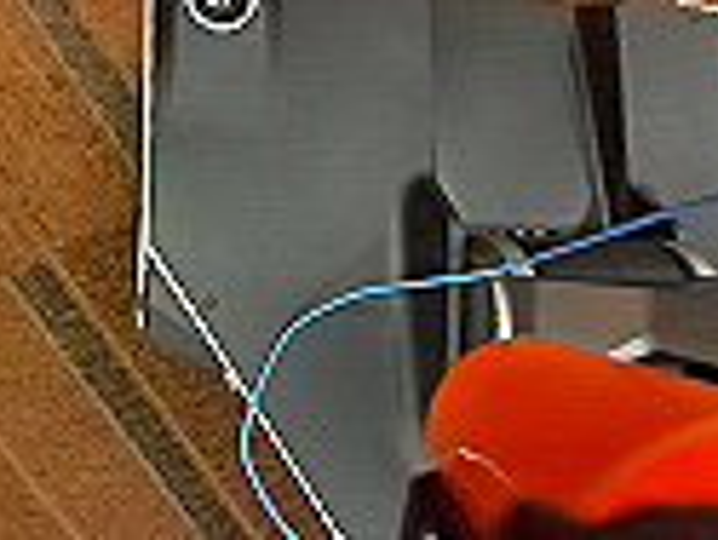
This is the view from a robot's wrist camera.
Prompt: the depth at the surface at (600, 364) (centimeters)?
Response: 14.0 cm.

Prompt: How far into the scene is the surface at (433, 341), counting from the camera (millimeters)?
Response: 411 mm.

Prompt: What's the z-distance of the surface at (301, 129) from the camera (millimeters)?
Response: 424 mm.

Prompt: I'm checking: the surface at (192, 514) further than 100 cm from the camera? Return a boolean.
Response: False

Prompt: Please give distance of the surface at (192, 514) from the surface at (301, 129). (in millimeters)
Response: 545 mm.

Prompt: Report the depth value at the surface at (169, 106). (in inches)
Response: 15.6 in.

